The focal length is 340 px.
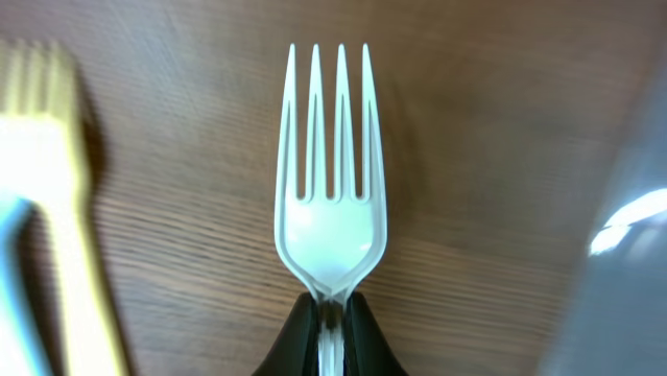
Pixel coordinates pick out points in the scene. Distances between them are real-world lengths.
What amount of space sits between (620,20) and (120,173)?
195mm

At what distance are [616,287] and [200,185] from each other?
7.14 inches

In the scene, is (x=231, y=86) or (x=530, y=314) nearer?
(x=231, y=86)

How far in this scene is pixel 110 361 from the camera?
14.2cm

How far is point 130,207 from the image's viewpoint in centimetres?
13.1

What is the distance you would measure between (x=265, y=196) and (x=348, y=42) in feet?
0.214

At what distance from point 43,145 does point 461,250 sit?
16.0cm

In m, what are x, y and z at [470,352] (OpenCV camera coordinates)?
(0.061, 0.074, 0.151)

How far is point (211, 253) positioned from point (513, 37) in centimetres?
14.2

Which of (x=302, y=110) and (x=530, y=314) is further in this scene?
(x=530, y=314)

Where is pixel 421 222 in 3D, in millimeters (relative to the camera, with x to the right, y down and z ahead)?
(35, 14, 137)

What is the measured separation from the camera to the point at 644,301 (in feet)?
0.486

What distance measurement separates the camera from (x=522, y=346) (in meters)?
0.151

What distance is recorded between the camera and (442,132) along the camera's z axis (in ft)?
0.425

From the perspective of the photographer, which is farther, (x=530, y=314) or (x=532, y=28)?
(x=530, y=314)

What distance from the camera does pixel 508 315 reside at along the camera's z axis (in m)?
0.147

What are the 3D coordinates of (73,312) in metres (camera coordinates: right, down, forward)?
(-0.107, 0.051, 0.138)

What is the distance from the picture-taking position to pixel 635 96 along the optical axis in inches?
5.09

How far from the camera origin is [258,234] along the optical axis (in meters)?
0.135

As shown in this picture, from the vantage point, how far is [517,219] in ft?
0.453

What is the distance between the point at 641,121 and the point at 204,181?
0.172 meters
